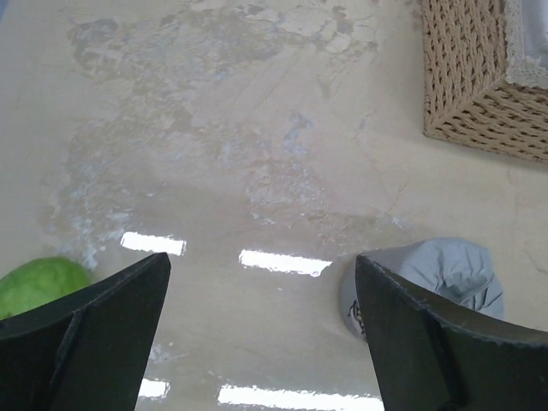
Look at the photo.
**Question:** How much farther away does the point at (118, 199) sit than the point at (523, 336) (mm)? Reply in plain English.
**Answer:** Close to 283 millimetres.

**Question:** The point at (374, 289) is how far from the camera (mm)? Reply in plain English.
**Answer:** The depth is 120 millimetres.

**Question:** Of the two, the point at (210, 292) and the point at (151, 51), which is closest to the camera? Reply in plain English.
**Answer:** The nearer one is the point at (210, 292).

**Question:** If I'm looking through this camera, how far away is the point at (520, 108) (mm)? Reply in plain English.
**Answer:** Estimated at 361 millimetres.

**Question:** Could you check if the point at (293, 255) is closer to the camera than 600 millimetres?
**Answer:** yes

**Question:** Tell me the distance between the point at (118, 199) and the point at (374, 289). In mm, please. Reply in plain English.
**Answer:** Looks like 306 millimetres.

